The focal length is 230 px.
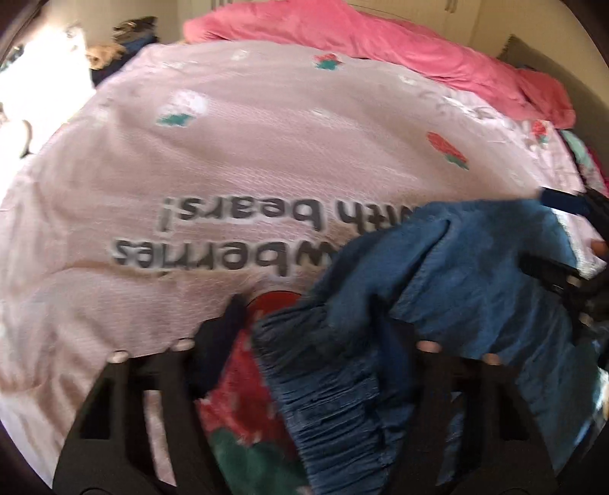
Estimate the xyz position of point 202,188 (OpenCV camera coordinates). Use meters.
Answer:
(-0.068, -0.036, 0.144)

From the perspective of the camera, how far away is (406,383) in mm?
62

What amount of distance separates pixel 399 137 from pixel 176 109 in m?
0.24

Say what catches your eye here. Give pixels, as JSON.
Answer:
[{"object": "gathered band", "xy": [335, 380]}]

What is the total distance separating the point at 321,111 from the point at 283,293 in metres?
0.19

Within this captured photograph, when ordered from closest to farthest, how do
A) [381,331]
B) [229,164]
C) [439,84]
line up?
1. [381,331]
2. [229,164]
3. [439,84]

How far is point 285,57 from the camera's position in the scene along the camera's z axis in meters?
0.31

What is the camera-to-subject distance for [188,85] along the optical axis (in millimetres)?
233

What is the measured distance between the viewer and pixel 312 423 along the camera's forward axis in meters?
0.07

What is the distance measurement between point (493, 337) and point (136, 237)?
0.754 feet

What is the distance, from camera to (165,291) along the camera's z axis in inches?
4.33

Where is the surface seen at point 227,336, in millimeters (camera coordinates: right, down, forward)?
(-32, 39, 88)

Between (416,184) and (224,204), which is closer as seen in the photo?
(224,204)

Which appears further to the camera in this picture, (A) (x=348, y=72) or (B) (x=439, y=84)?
(B) (x=439, y=84)

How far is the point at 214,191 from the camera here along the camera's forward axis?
0.14 m

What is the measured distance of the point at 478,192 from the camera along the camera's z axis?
192 mm

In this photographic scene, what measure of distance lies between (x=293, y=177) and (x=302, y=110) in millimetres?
103

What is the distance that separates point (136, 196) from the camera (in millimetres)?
135
